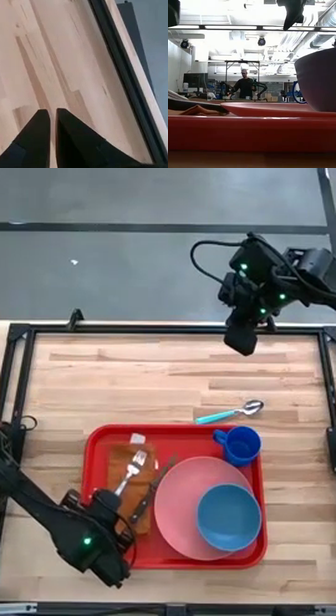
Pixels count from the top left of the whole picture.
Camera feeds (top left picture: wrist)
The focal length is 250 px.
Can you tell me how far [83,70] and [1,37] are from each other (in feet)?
0.478

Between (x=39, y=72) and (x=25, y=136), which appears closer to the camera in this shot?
(x=25, y=136)

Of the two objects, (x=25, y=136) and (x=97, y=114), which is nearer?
(x=25, y=136)

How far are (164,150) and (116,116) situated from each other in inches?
3.43

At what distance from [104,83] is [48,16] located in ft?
0.474

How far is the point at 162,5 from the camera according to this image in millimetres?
1487

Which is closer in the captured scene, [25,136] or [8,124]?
[25,136]

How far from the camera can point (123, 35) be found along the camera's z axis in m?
0.442

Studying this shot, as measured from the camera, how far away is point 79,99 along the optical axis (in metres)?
0.423

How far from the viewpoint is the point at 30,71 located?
1.338ft

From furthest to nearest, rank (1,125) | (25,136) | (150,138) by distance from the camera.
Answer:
1. (150,138)
2. (1,125)
3. (25,136)

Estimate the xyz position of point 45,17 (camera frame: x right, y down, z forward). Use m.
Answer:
(-0.065, -0.113, 0.425)

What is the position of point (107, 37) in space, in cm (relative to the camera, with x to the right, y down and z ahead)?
(3.6, -7.7, 44.0)

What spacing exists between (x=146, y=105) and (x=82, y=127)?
36.4 cm

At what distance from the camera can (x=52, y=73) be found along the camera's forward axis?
41.7cm

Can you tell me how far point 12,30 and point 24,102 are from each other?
122mm

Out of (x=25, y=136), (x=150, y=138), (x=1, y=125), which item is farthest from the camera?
(x=150, y=138)

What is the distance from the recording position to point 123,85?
1.455 ft

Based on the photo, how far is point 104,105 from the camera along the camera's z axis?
0.432 meters

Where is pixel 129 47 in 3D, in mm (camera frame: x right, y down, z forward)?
(71, -61, 446)

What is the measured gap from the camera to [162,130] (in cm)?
44.1

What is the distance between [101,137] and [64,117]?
0.066 feet

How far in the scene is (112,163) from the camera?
0.065 m
